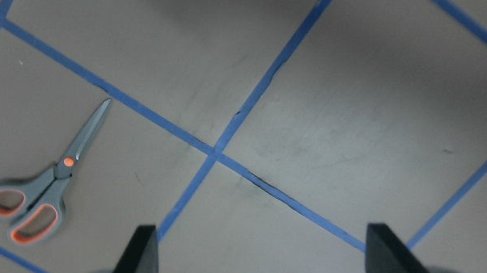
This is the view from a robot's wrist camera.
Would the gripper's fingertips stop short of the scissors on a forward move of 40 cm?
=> Nope.
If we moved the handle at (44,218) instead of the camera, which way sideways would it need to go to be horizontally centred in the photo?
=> Right.
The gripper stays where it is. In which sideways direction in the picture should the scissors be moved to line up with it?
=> Right.
